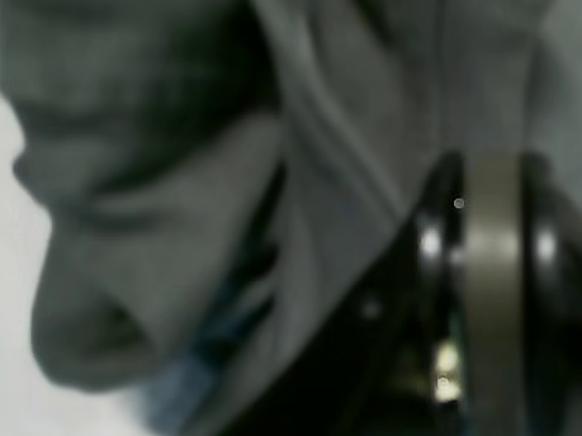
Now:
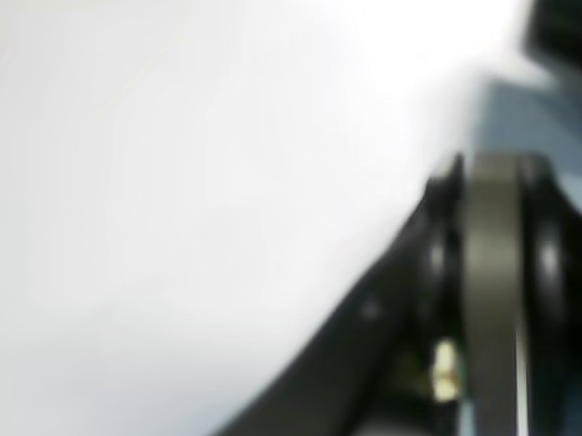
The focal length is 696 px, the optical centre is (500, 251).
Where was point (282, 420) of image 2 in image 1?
on the gripper
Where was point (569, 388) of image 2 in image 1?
on the gripper
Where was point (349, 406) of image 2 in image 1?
on the gripper
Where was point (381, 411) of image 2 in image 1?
on the gripper
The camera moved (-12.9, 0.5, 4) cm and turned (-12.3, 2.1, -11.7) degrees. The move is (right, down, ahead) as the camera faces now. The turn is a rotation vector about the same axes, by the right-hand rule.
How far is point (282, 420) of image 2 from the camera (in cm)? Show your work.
Match in image 1: it moves with the camera, so can't triangulate
Estimated depth ≈ 6.7 cm
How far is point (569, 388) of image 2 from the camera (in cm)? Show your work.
Match in image 1: it moves with the camera, so can't triangulate
Estimated depth ≈ 9.3 cm
